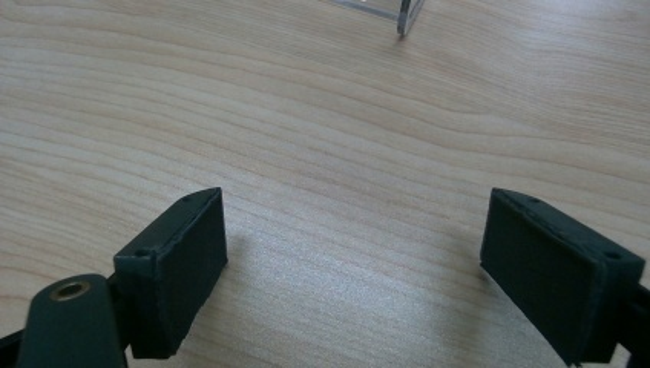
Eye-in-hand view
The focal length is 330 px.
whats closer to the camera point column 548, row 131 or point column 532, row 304 Point column 532, row 304.
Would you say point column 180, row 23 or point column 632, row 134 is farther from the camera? Point column 180, row 23.
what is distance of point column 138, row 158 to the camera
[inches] 5.0in.
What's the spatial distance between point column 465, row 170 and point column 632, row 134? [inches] 3.0in.
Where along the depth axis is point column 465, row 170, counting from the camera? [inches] 5.0in.
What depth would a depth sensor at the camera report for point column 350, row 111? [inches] 5.5in.
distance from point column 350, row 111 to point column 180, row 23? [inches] 3.8in.
